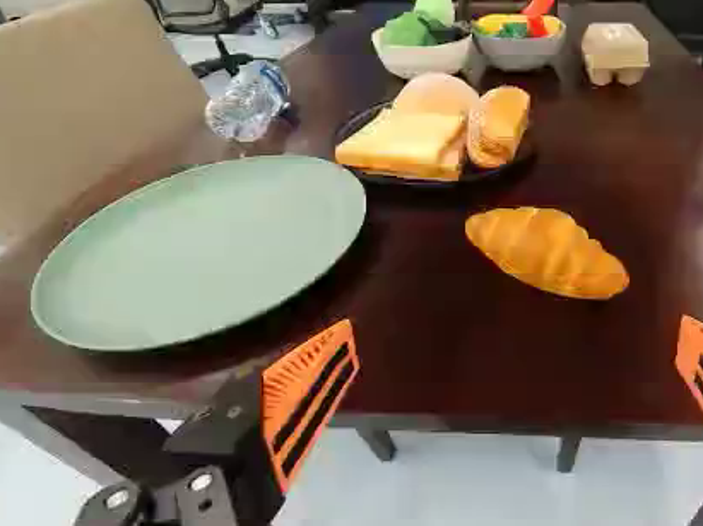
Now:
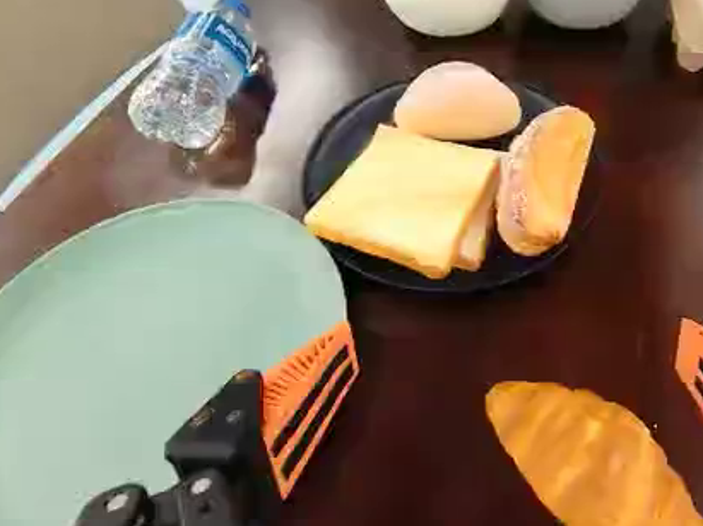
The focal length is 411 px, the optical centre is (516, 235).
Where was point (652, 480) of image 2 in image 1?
[573, 233]
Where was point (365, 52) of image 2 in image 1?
[367, 92]
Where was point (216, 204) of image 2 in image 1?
[267, 158]
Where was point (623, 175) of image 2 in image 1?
[556, 134]
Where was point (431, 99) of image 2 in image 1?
[418, 93]
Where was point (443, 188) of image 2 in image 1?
[429, 131]
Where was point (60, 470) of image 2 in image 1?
[153, 291]
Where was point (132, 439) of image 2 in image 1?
[211, 271]
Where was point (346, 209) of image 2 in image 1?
[363, 143]
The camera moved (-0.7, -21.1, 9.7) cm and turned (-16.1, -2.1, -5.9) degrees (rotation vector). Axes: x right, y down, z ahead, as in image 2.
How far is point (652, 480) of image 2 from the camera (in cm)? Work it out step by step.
Same point in image 1: (573, 233)
Lens distortion: small
Corrected for the turn = (573, 233) rotated by (16.1, 2.1, 5.9) degrees = (597, 121)
Parallax in y = 121 - 480 = -359 px
Pixels from centre = 121 - 235 = -114 px
Depth = (focal length * move down - pixels from centre * move ahead) / parallax = (411 * (-21.1) - (-114) * 9.7) / (-359) = (-8672.1 - (-1105.8)) / (-359) = -7566.3 / (-359) = 21.1 cm
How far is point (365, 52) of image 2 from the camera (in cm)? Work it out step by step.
Same point in image 1: (367, 92)
Lens distortion: small
Corrected for the turn = (367, 92) rotated by (16.1, 2.1, 5.9) degrees = (386, -70)
Parallax in y = -70 - 52 = -122 px
Pixels from centre = -70 - 235 = -305 px
Depth = (focal length * move down - pixels from centre * move ahead) / parallax = (411 * (-21.1) - (-305) * 9.7) / (-122) = (-8672.1 - (-2958.5)) / (-122) = -5713.6 / (-122) = 46.8 cm
